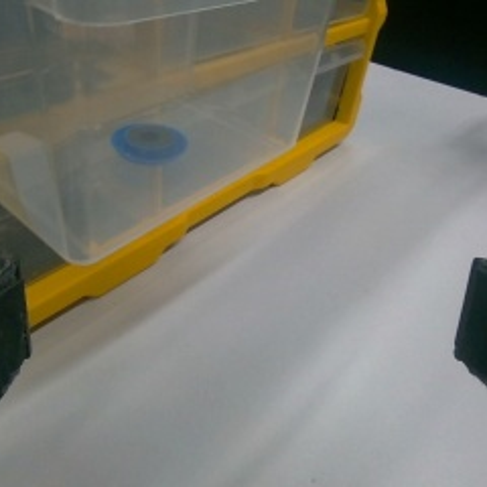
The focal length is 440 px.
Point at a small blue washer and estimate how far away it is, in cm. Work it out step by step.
Location: (151, 145)
Endpoints: (150, 124), (150, 165)
Size in the image = 165 - 124 = 41 px
Actual size ≈ 1.1 cm
Distance = focal length * actual size / size in the image = 440 * 1.1 / 41 = 11.8 cm
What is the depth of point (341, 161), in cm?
43.0
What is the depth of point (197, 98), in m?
0.131
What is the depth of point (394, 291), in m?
0.296
